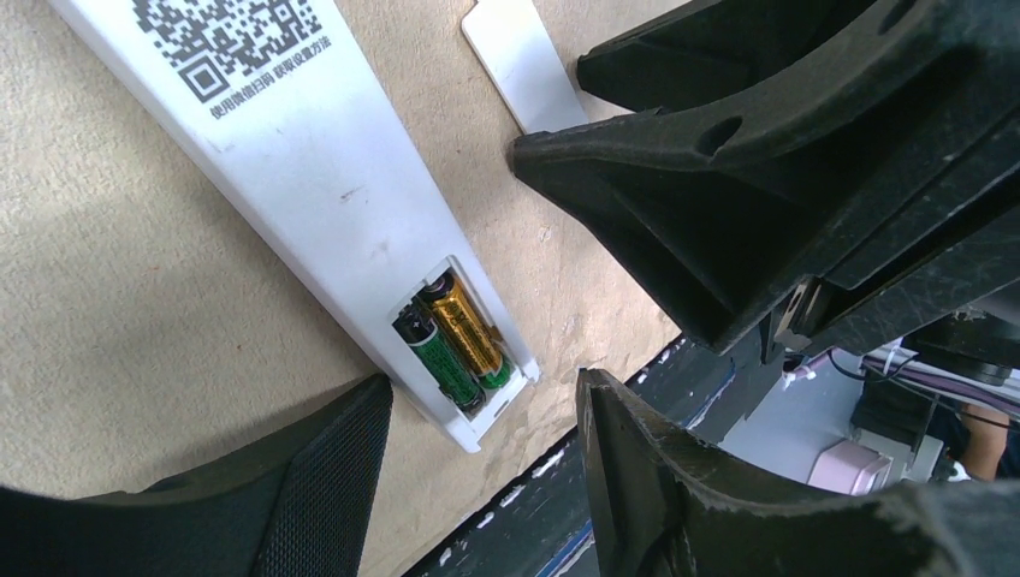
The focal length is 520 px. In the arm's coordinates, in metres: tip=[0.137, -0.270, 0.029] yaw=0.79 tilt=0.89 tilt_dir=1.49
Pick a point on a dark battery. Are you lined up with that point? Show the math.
Dark battery: at (415, 327)
Where the gripper would land if lowered vertically: (486, 375)
Gap right in the image ~ -0.023 m
Gap up in the image ~ 0.021 m
Image right, in the arm's axes = (cos(yaw), sin(yaw)) = (cos(0.79), sin(0.79)) = (0.704, 0.710)
Image up, in the arm's axes = (-sin(yaw), cos(yaw)) = (-0.710, 0.704)
Move = gap right * image right + gap up * image up = -0.023 * (0.704, 0.710) + 0.021 * (-0.710, 0.704) = (-0.031, -0.002) m
Goal = tip + move = (0.137, -0.270) + (-0.031, -0.002) = (0.106, -0.272) m
Distance to move = sqrt((-0.031)**2 + (-0.002)**2) = 0.031 m
Lined up (within 0.02 m)? 0.031 >= 0.02, so no
